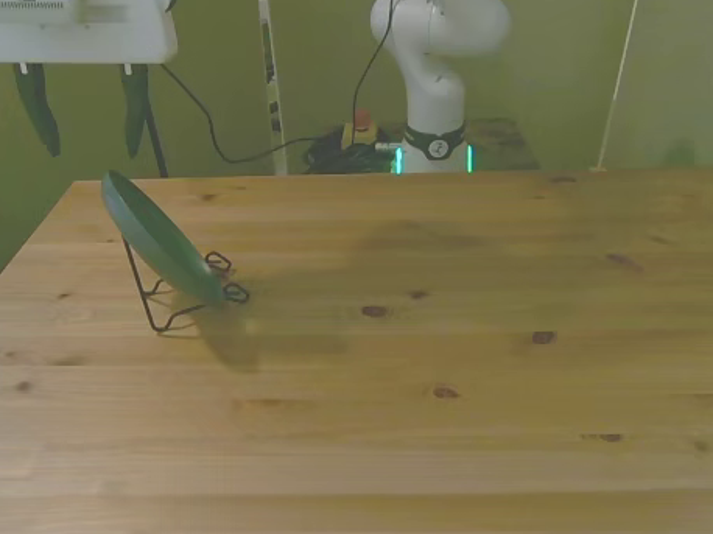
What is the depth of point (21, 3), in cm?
58.1
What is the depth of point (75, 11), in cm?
58.0
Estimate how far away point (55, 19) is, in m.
0.582
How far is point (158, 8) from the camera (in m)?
0.573
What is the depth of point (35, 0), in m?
0.579
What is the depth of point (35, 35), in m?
0.589
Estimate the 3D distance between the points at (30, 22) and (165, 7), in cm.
13.0
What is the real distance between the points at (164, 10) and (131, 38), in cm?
4.2
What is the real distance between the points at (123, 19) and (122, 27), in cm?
0.8
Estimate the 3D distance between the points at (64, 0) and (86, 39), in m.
0.039
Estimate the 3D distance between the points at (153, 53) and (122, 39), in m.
0.032
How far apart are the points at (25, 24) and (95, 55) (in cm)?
7.1
